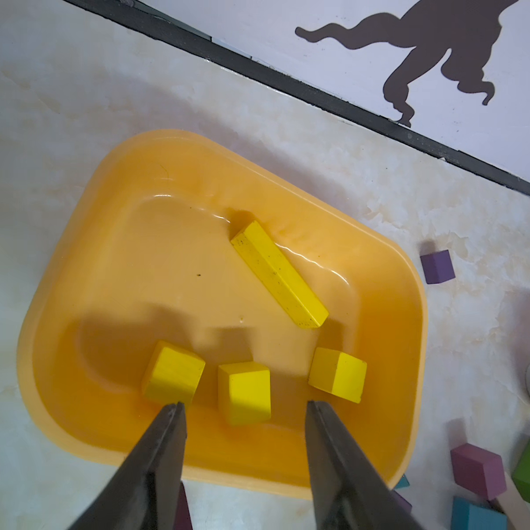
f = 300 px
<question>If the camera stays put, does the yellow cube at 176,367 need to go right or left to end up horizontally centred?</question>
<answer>right</answer>
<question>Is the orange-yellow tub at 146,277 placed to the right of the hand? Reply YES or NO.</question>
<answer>NO</answer>
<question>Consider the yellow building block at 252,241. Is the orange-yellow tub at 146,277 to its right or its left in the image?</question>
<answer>left</answer>
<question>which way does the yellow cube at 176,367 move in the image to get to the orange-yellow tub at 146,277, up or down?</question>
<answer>up</answer>
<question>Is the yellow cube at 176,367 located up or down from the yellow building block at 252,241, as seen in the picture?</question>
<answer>down</answer>
